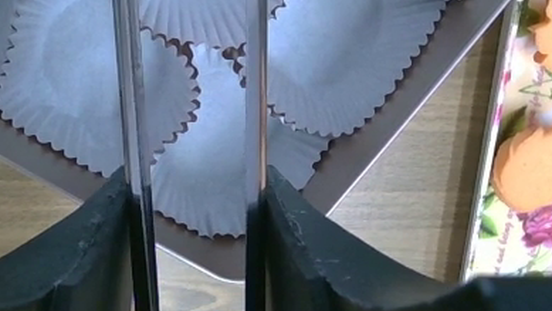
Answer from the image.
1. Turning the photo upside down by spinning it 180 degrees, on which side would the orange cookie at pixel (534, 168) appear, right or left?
left
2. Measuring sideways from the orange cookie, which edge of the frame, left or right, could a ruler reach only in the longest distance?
left
